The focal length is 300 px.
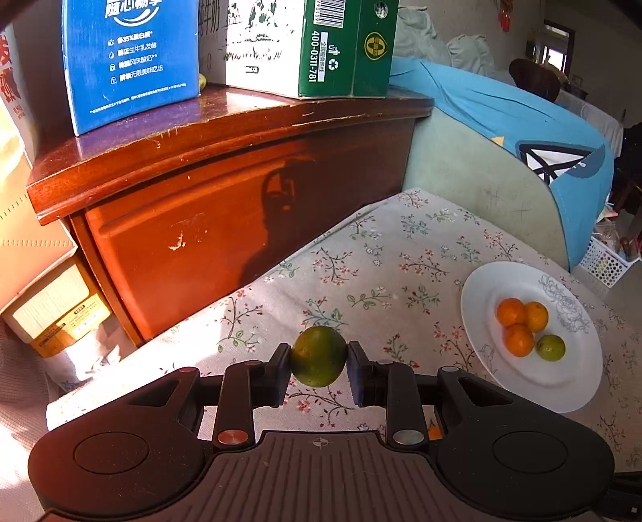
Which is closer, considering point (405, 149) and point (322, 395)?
point (322, 395)

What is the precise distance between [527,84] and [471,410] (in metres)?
2.16

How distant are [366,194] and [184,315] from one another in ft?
0.94

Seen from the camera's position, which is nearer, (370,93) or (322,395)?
(322,395)

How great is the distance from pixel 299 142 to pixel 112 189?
6.83 inches

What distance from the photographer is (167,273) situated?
23.1 cm

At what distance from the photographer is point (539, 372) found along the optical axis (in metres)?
0.23

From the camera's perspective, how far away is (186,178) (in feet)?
0.66

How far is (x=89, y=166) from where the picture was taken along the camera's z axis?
12.7 cm

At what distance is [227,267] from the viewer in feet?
0.92

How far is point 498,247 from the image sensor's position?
369 millimetres

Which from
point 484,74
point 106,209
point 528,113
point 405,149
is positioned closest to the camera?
point 106,209

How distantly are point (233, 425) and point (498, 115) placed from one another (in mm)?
456

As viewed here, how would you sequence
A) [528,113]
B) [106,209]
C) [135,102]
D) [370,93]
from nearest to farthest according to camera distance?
[106,209] < [135,102] < [370,93] < [528,113]

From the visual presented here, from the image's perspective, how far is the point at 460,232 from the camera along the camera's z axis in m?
0.39

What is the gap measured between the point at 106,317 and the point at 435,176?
0.54 metres

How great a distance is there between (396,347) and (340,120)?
0.722 ft

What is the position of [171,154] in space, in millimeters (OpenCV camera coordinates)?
(-98, -80, 166)

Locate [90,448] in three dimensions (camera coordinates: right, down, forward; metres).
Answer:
(-0.051, 0.038, 0.043)

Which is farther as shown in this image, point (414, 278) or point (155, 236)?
point (414, 278)

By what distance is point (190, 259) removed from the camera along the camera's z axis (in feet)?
0.80

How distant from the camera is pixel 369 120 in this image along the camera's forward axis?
0.964 feet

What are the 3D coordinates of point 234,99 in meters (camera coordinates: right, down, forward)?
(-0.079, -0.161, 0.228)
